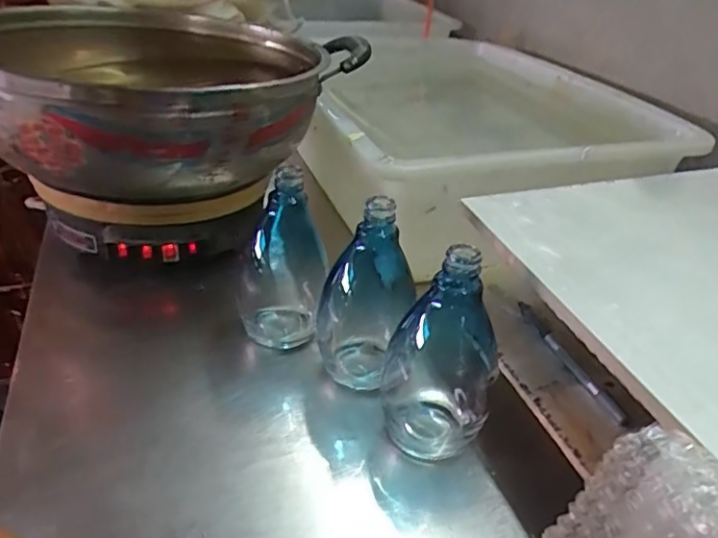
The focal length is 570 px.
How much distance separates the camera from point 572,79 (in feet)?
2.669

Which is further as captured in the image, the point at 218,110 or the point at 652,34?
the point at 652,34

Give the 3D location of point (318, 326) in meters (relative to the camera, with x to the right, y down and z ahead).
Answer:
(-0.033, 0.047, 0.464)

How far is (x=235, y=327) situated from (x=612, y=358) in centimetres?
31.0

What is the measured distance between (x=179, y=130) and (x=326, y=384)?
23.0 cm

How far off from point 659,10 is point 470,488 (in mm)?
703

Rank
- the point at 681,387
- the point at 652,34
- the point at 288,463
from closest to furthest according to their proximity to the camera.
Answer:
the point at 681,387 < the point at 288,463 < the point at 652,34

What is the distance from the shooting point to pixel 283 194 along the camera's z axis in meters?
0.435

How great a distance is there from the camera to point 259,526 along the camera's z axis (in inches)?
12.79

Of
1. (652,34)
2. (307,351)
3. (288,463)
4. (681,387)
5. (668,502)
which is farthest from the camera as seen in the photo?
(652,34)

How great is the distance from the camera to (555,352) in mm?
392

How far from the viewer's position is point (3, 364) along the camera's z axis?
113.0 centimetres

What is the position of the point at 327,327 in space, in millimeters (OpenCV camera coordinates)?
(-26, 48, 465)

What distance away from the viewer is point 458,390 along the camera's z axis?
0.375 meters

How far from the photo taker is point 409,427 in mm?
401

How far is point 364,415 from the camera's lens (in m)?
0.420

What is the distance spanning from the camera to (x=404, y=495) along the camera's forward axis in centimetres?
37.0

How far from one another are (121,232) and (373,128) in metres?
0.490

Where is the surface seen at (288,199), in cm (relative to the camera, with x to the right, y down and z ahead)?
(-5.3, -5.3, 43.1)

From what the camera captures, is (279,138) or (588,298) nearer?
(588,298)

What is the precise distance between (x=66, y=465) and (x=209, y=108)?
274 mm

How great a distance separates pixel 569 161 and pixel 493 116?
29.1 cm

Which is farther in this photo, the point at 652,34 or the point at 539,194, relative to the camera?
the point at 652,34
